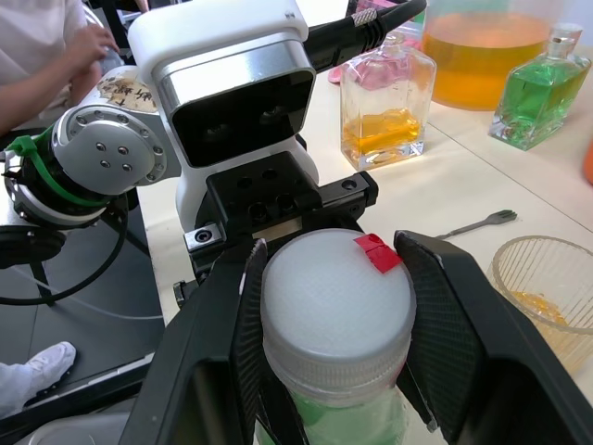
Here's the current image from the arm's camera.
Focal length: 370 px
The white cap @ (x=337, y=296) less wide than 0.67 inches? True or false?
false
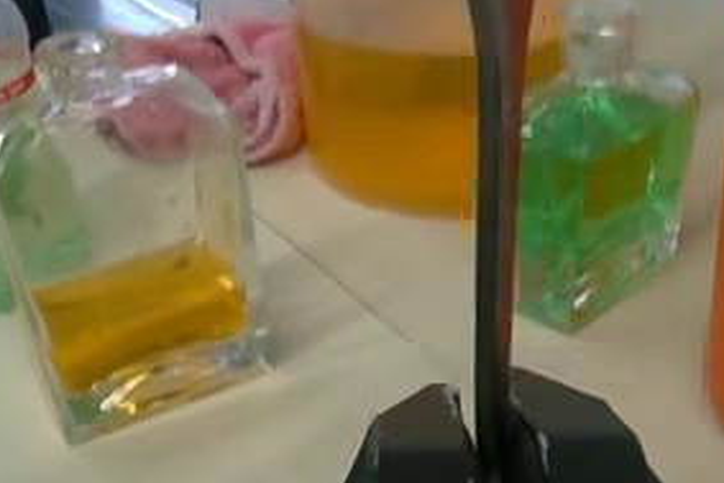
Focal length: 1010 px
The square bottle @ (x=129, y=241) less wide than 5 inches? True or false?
true
